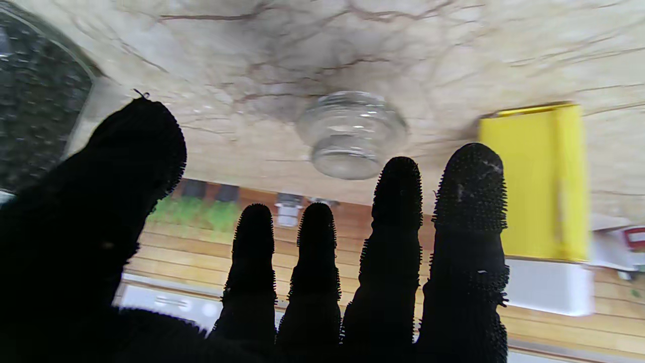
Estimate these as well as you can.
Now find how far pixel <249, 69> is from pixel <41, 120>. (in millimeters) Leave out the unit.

153

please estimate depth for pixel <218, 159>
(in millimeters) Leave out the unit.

398

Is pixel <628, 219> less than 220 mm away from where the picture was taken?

no

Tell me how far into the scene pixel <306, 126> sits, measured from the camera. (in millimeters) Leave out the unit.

234

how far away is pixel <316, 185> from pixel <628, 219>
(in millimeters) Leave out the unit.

460

